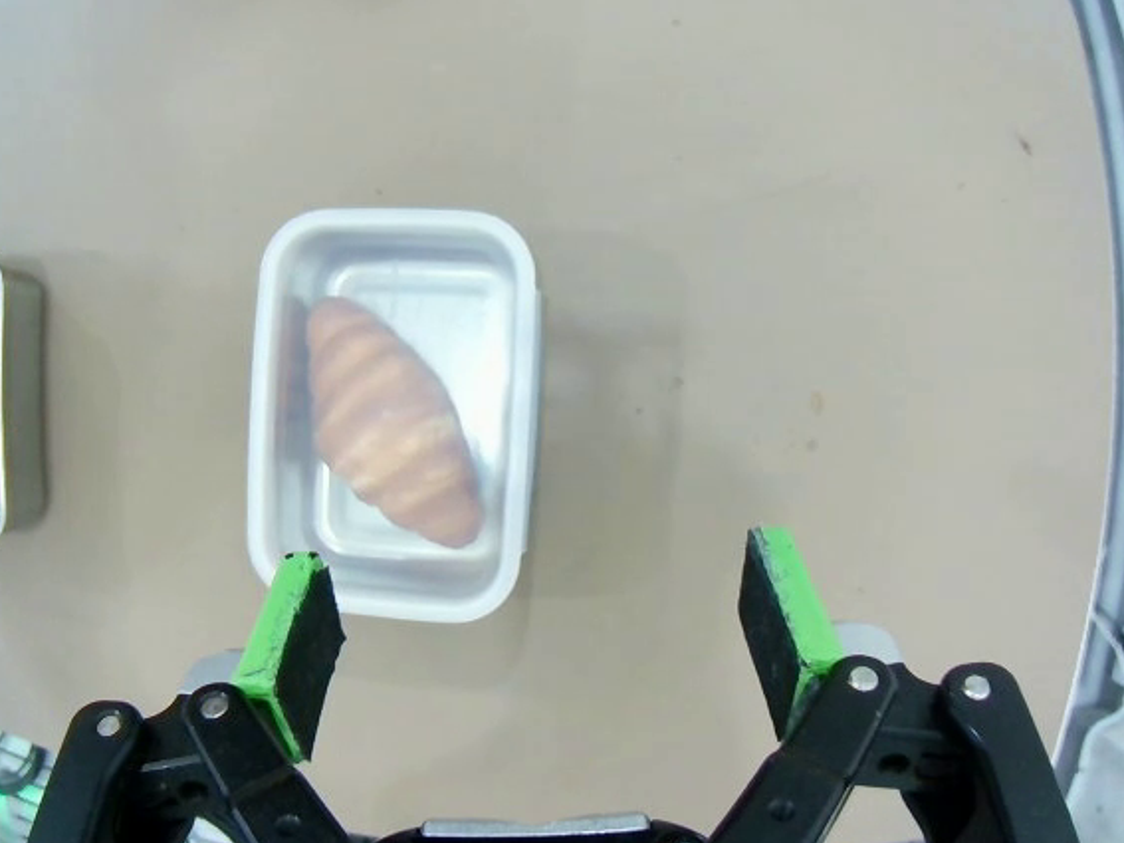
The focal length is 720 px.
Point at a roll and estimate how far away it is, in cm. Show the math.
Location: (391, 421)
Edges: (308, 340), (478, 528)
Size in the image = sqrt((478 - 308)**2 + (528 - 340)**2) = 253 px
Real size ~ 13.2 cm
Depth = focal length * real size / size in the image = 720 * 13.2 / 253 = 37.6 cm
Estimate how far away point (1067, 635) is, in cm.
37.0
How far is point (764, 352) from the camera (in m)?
0.380
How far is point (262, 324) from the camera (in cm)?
34.8
